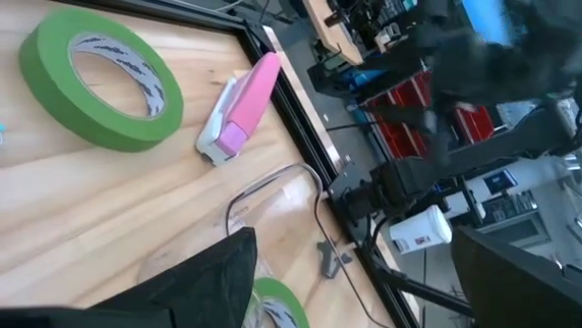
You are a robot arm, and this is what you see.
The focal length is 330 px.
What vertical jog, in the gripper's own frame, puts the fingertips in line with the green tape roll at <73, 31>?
Go 8.3 centimetres up.

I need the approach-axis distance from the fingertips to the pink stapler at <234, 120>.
Approx. 26.7 centimetres.

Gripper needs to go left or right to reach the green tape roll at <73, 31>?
Looks like left.

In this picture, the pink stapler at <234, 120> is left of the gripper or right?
Left, that's it.

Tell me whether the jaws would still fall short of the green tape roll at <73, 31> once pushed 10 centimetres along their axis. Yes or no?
yes

